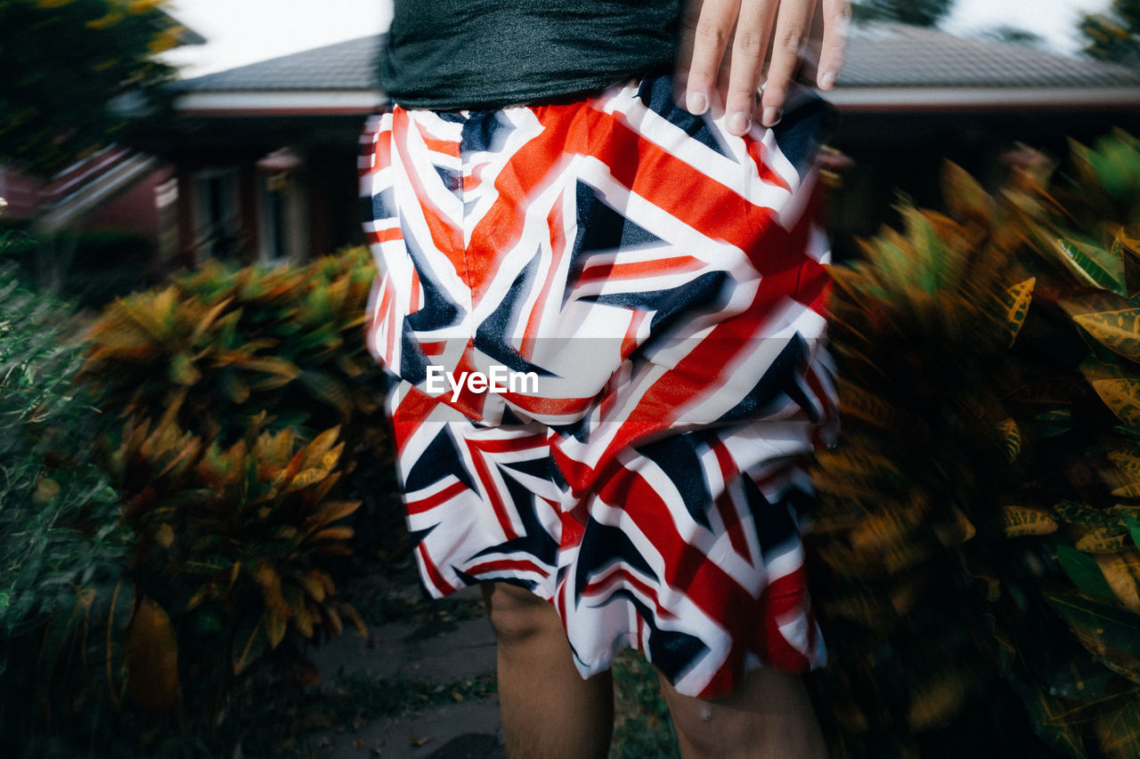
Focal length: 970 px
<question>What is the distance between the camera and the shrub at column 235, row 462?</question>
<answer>about 1.5 m</answer>
